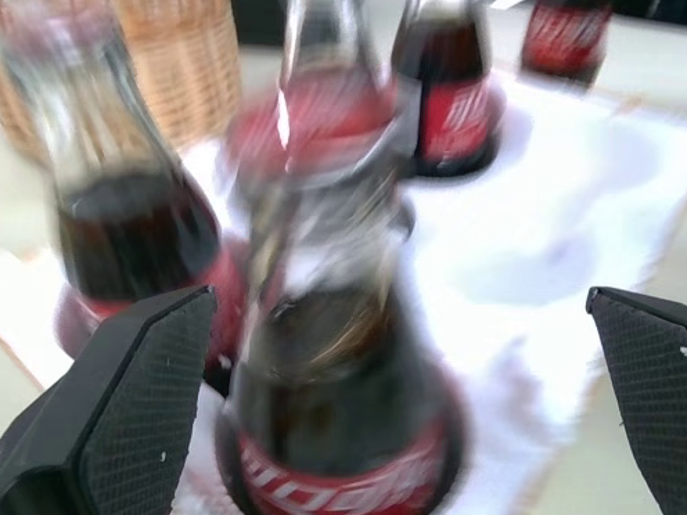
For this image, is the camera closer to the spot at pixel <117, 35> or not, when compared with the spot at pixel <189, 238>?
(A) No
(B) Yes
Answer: (B)
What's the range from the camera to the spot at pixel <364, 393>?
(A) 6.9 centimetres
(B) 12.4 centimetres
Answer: (B)
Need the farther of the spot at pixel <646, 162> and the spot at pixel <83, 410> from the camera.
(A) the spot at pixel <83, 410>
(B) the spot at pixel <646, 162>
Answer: (B)
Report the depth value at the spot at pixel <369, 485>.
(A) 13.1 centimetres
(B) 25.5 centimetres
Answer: (A)
